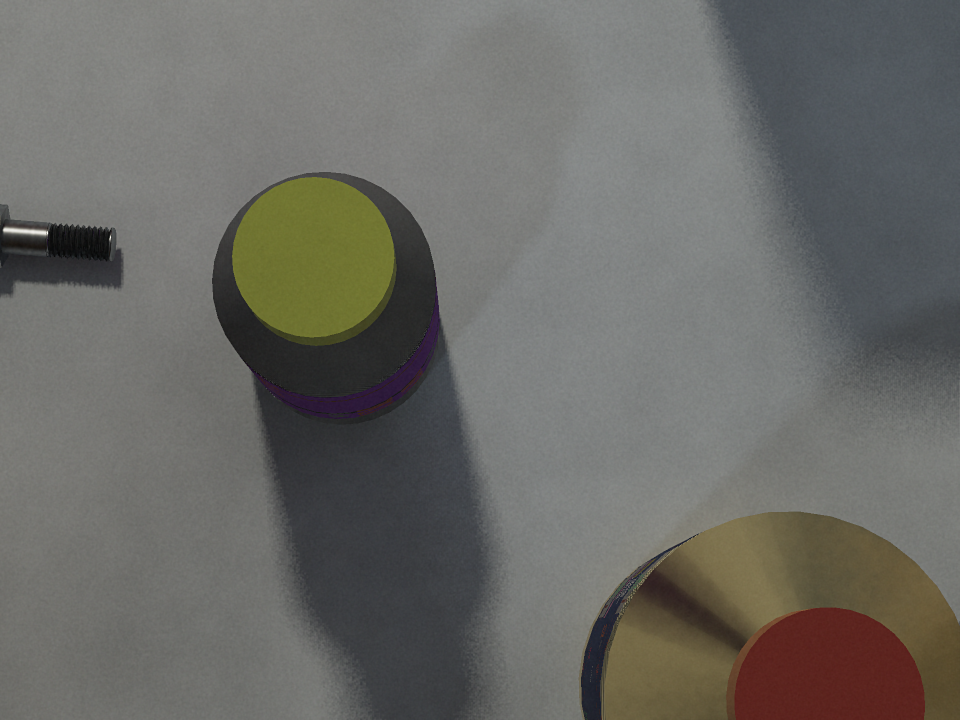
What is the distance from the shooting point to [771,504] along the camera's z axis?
22.08 inches

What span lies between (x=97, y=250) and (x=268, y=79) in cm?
5.6

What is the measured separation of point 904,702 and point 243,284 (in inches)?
5.78

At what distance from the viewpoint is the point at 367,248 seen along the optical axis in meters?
0.46

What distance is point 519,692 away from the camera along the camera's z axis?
556 millimetres

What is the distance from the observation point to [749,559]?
433 mm

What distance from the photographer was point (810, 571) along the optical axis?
0.43 m

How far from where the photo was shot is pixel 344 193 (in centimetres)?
46.5

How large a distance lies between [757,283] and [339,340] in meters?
0.13

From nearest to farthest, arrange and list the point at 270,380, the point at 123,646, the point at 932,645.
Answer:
the point at 932,645, the point at 270,380, the point at 123,646

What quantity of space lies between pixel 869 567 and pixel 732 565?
24 millimetres

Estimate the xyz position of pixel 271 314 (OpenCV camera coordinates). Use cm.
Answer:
(-3.8, -0.8, 46.2)

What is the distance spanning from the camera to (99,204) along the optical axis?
568mm

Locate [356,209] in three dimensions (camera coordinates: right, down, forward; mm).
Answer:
(-23, -28, 464)

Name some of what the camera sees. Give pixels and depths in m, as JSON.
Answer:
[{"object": "bolt", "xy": [54, 239], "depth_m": 0.559}]

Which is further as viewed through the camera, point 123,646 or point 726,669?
point 123,646

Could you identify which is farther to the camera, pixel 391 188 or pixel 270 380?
pixel 391 188

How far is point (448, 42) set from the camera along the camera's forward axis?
0.57m
